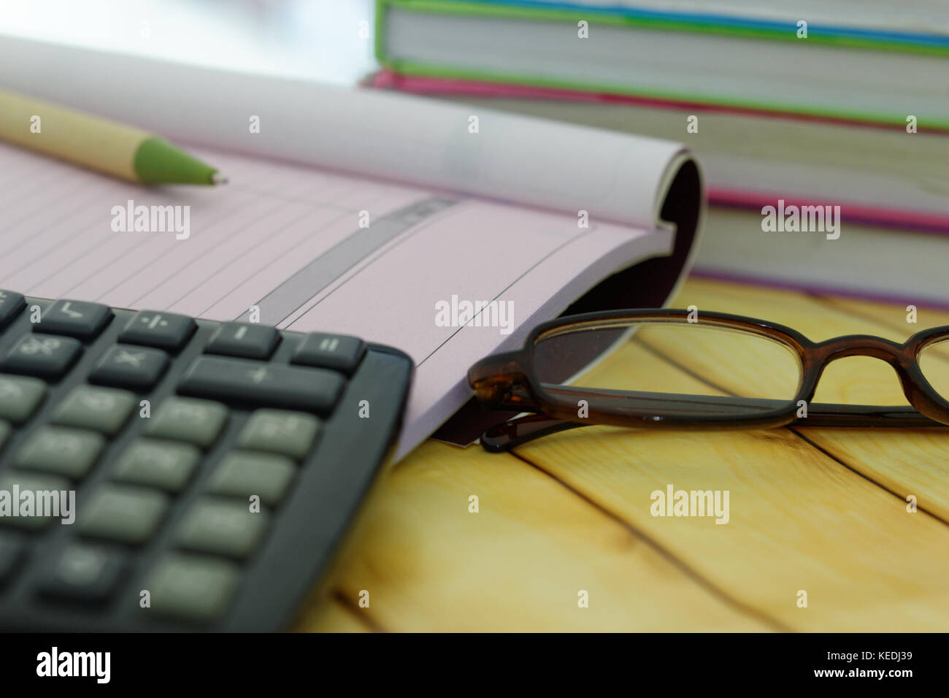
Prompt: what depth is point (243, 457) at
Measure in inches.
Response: 8.6 inches

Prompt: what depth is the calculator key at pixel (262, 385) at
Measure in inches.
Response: 9.1 inches

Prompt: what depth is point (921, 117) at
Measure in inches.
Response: 13.0 inches

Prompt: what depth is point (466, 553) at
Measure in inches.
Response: 9.1 inches

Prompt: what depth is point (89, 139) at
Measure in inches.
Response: 13.0 inches

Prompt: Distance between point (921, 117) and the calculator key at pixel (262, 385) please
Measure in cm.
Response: 18.9 centimeters

